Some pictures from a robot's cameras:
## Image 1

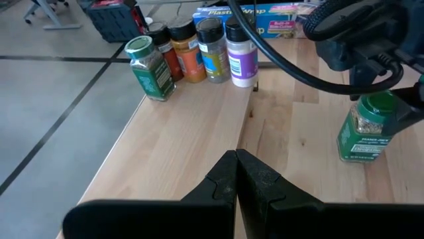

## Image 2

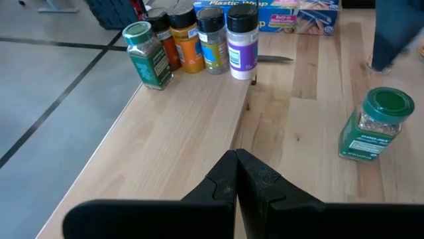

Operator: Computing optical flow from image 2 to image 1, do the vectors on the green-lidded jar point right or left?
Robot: Left.
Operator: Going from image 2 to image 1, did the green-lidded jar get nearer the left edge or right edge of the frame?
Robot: Left edge.
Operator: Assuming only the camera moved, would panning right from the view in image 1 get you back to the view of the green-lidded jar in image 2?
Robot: No.
